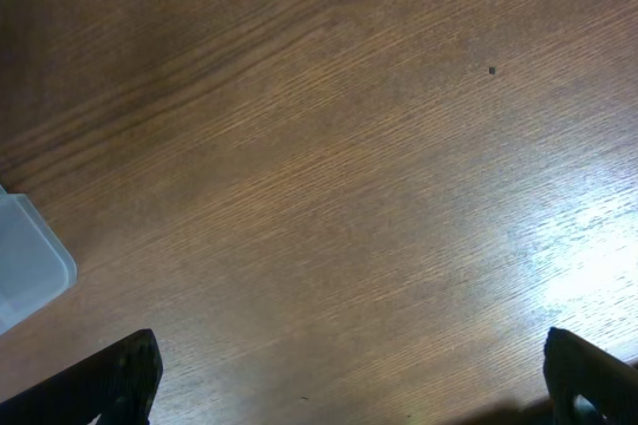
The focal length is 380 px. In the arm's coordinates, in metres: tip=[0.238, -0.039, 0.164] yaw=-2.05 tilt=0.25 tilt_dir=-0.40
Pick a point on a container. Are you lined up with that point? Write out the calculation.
Container: pixel (23, 269)
Spot straight below the gripper: (350, 216)
Gap right in the image ≈ -0.242 m
Gap up in the image ≈ -0.041 m
Image right, in the arm's axes = (cos(yaw), sin(yaw)) = (cos(-2.05), sin(-2.05)) = (-0.461, -0.887)
Image up, in the arm's axes = (-sin(yaw), cos(yaw)) = (0.887, -0.461)
Move = gap right × image right + gap up × image up = -0.242 × (-0.461, -0.887) + (-0.041) × (0.887, -0.461) = (0.075, 0.234) m
Target = tip + move = (0.238, -0.039) + (0.075, 0.234) = (0.313, 0.195) m
Length of the move = √(0.075² + 0.234²) = 0.246 m
Lined up (within 0.02 m)? 0.246 ≥ 0.02, so no
